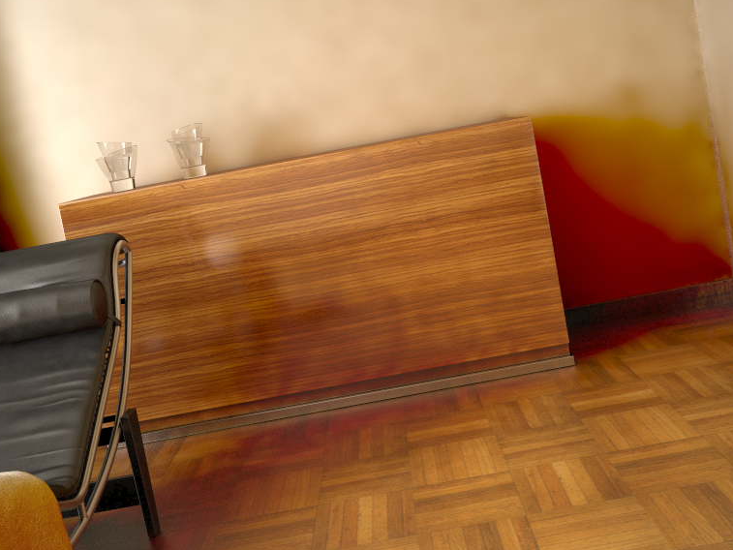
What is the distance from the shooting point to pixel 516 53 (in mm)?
3303

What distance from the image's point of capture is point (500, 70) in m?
3.31

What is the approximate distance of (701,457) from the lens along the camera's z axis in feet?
7.21

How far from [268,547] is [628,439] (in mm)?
1004

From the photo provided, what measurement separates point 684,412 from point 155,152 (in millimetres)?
2149

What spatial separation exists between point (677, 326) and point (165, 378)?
6.29ft

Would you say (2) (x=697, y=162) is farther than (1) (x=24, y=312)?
Yes

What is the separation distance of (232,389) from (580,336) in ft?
4.48

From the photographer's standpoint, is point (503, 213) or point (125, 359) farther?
point (503, 213)

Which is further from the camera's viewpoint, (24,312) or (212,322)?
(212,322)

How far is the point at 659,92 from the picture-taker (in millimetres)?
3327

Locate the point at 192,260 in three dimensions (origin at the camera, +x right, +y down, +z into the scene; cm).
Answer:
(-61, -5, 301)

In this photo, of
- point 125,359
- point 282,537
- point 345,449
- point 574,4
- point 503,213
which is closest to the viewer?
point 282,537

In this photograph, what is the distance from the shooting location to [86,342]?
91.2 inches

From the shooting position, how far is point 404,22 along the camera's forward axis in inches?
129

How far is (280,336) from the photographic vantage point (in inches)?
120

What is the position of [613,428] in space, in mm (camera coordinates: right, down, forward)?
(701, 432, 2478)

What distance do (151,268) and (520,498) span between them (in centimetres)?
152

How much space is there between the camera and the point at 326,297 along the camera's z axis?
3029mm

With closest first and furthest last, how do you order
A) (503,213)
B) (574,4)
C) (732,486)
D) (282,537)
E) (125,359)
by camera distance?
1. (732,486)
2. (282,537)
3. (125,359)
4. (503,213)
5. (574,4)

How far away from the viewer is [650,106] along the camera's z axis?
334 cm

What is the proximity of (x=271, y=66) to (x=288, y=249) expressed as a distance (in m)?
0.80

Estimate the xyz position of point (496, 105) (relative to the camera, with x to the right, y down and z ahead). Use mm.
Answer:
(515, -673, 3339)
